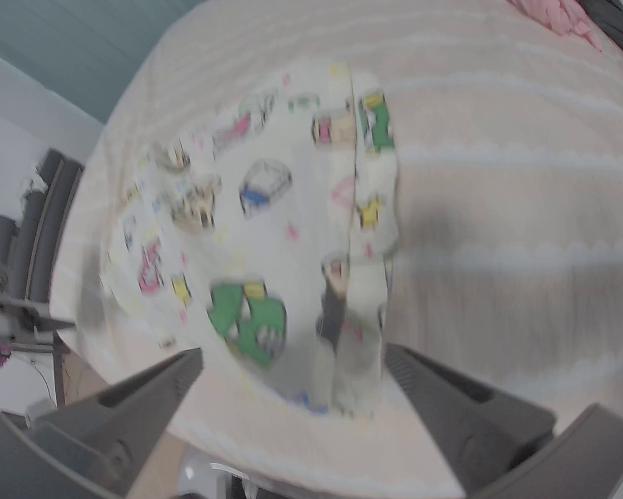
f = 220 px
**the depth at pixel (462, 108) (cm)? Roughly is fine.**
14 centimetres

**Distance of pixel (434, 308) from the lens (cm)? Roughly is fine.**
12 centimetres

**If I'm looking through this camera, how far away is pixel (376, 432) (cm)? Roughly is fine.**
11 centimetres

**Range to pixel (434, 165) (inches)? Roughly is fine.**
5 inches

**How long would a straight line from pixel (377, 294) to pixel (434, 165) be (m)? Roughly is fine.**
0.10 metres

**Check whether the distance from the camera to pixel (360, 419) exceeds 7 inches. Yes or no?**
No

